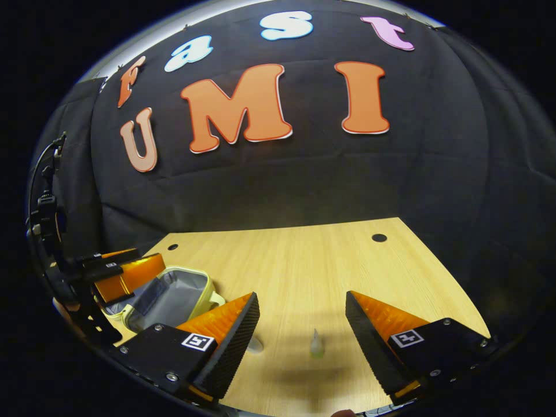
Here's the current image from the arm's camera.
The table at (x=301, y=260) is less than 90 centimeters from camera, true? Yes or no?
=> Yes.
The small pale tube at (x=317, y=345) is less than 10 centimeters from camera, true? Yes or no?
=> No.
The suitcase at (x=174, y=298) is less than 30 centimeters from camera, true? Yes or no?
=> No.
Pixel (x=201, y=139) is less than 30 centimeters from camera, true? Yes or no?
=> No.
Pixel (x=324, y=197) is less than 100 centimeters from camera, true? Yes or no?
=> Yes.
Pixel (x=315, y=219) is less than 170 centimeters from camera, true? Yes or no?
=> Yes.
